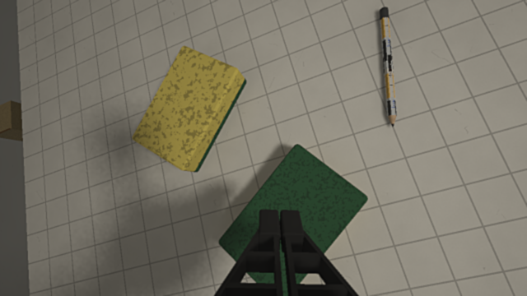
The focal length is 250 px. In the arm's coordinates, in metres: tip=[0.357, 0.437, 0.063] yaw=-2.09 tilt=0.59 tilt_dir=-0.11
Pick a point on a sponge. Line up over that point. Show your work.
Sponge: at (305, 194)
Going straight down, the gripper lands at: (295, 209)
Error right in the image: about 0.007 m
Error up in the image: about 0.011 m
Image right, in the arm's axes = (cos(yaw), sin(yaw)) = (cos(-2.09), sin(-2.09)) = (-0.496, -0.868)
Image up, in the arm's axes = (-sin(yaw), cos(yaw)) = (0.868, -0.496)
Move = error right * image right + error up * image up = 0.007 * (-0.496, -0.868) + 0.011 * (0.868, -0.496) = (0.006, -0.012) m
New position = tip + move = (0.357, 0.437) + (0.006, -0.012) = (0.363, 0.425) m
Distance to move = sqrt(0.006^2 + (-0.012)^2) = 0.013 m
Already lined up (within 0.02 m)? 0.013 < 0.02, so yes
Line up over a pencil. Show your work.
Pencil: at (388, 65)
Going straight down, the gripper lands at: (295, 209)
Error right in the image: about 0.076 m
Error up in the image: about 0.119 m
Image right, in the arm's axes = (cos(yaw), sin(yaw)) = (cos(-2.09), sin(-2.09)) = (-0.496, -0.868)
Image up, in the arm's axes = (-sin(yaw), cos(yaw)) = (0.868, -0.496)
Move = error right * image right + error up * image up = 0.076 * (-0.496, -0.868) + 0.119 * (0.868, -0.496) = (0.066, -0.125) m
New position = tip + move = (0.357, 0.437) + (0.066, -0.125) = (0.423, 0.312) m
Distance to move = sqrt(0.066^2 + (-0.125)^2) = 0.141 m
Already lined up (within 0.02 m)? 0.141 >= 0.02, so no
